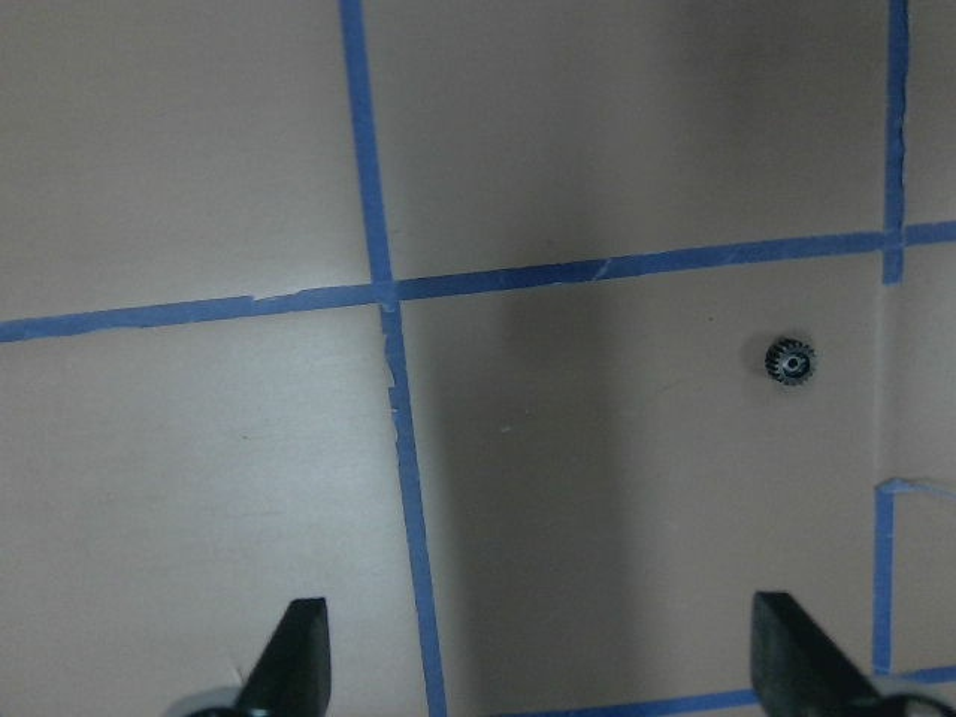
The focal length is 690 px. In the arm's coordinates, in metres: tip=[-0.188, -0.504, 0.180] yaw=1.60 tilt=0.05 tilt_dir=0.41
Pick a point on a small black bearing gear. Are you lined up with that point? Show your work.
Small black bearing gear: pixel (792, 359)
Spot straight below the gripper: (502, 418)
Offset right in the picture ≈ 0.141 m
Offset up in the picture ≈ 0.027 m
Picture right, in the arm's axes = (cos(yaw), sin(yaw)) = (cos(1.60), sin(1.60)) = (-0.029, 1.000)
Picture up, in the arm's axes = (-sin(yaw), cos(yaw)) = (-1.000, -0.029)
Move = offset right × picture right + offset up × picture up = 0.141 × (-0.029, 1.000) + 0.027 × (-1.000, -0.029) = (-0.031, 0.140) m
Goal = tip + move = (-0.188, -0.504) + (-0.031, 0.140) = (-0.219, -0.364) m
Distance to move = √((-0.031)² + 0.140²) = 0.143 m
Lined up (within 0.02 m)? 0.143 ≥ 0.02, so no
